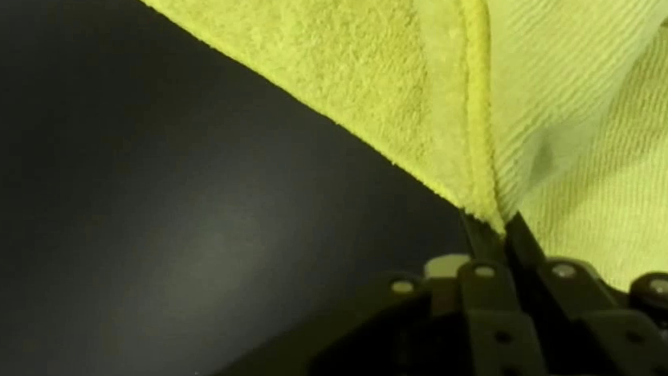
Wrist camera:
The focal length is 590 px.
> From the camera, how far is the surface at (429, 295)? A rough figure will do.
13 centimeters
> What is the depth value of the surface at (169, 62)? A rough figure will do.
23 centimeters
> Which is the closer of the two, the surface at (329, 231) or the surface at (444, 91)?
the surface at (444, 91)
